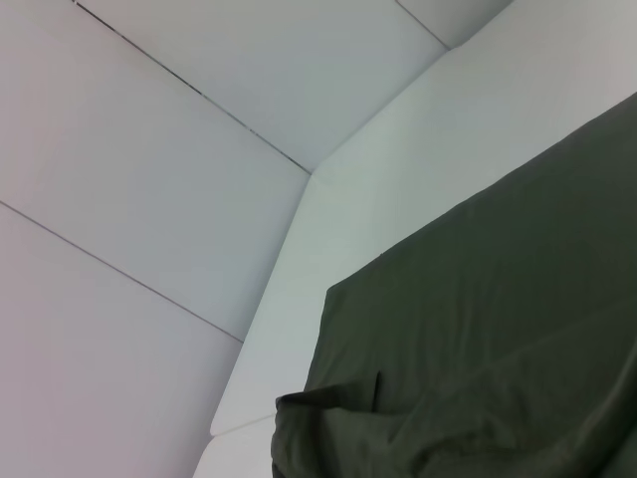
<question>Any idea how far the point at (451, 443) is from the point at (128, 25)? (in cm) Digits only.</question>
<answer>89</answer>
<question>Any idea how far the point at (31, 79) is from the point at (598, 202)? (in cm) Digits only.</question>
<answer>86</answer>
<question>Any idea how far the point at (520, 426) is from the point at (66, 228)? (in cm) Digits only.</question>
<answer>75</answer>
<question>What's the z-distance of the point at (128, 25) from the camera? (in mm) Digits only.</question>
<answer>1032</answer>
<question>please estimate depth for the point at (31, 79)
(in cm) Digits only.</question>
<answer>96</answer>
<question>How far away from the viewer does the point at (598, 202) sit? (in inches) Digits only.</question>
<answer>18</answer>
